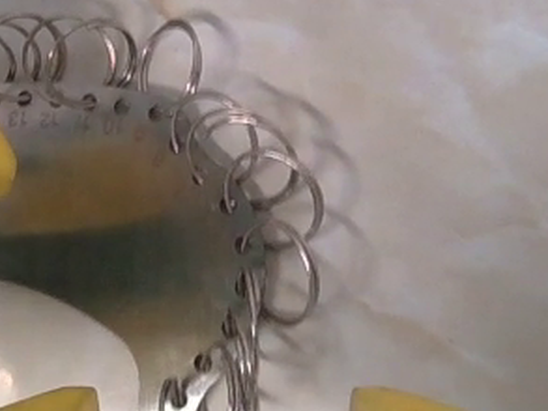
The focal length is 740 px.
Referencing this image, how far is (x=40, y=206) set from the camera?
18.2cm

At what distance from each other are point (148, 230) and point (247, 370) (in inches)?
1.55

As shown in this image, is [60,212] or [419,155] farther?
[60,212]

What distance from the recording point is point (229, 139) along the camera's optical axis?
170 mm

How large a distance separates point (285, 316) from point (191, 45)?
68 millimetres

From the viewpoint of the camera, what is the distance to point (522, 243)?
149 mm

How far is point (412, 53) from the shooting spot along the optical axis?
161 mm

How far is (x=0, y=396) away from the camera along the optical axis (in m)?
0.177

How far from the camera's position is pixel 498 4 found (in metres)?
0.157

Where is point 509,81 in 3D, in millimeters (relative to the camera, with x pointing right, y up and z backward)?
(49, 26, -154)

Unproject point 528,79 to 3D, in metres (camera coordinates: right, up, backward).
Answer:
(0.052, 0.026, -0.153)

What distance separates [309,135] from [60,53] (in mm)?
72

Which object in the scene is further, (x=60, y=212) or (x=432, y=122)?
(x=60, y=212)

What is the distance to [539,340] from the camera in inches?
5.73

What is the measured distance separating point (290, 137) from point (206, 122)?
21 millimetres

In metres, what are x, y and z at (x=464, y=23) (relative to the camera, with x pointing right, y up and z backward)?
(0.041, 0.039, -0.159)

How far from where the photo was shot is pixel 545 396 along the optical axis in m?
0.144

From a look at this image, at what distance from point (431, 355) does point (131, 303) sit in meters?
0.067

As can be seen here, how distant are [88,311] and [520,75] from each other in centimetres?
11.0

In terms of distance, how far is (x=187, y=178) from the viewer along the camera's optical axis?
0.562 ft
